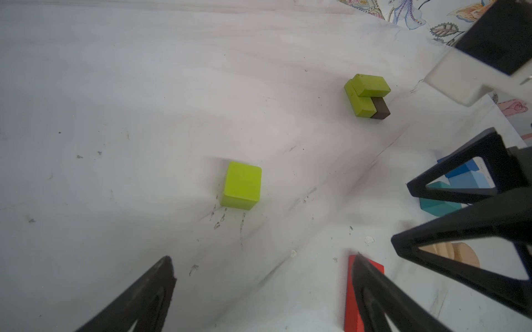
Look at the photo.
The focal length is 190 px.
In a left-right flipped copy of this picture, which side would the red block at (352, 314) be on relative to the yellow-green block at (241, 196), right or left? left
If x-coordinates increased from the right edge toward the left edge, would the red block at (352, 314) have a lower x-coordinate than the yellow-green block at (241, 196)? yes
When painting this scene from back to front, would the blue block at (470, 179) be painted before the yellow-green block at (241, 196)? yes
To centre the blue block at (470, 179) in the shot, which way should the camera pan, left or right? right
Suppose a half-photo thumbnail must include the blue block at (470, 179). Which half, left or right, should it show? right
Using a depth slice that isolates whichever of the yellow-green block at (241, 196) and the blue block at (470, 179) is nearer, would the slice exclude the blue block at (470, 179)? yes
